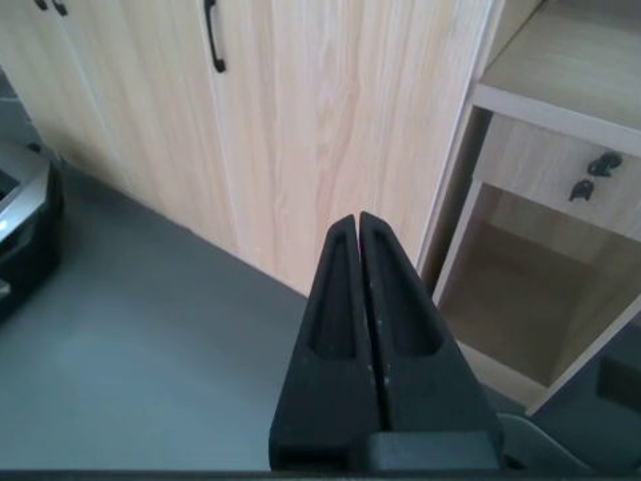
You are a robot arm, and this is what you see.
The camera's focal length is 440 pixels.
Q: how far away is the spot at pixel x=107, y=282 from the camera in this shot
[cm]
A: 113.6
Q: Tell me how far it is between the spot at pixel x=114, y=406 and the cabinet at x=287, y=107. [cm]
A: 73.8
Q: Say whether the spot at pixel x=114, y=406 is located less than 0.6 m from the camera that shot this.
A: No
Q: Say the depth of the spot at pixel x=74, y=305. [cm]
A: 109.1
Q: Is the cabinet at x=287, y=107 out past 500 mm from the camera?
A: Yes
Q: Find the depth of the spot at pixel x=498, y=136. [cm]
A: 59.8
